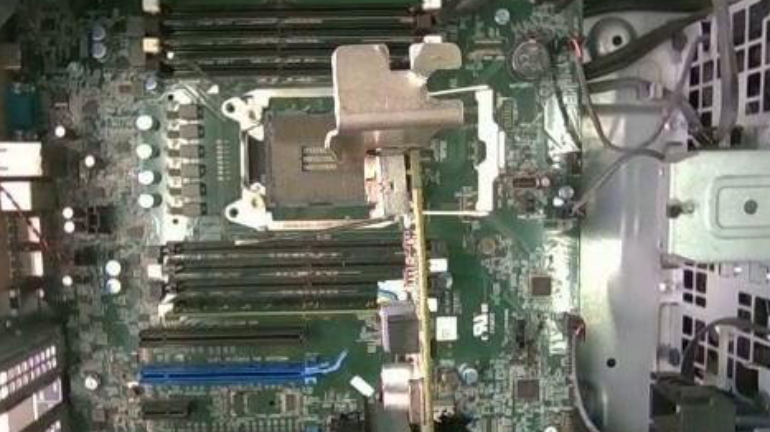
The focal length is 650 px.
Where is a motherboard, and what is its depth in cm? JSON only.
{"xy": [282, 258], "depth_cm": 35.2}
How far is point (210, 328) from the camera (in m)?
0.35
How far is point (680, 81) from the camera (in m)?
0.36
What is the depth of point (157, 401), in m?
0.36
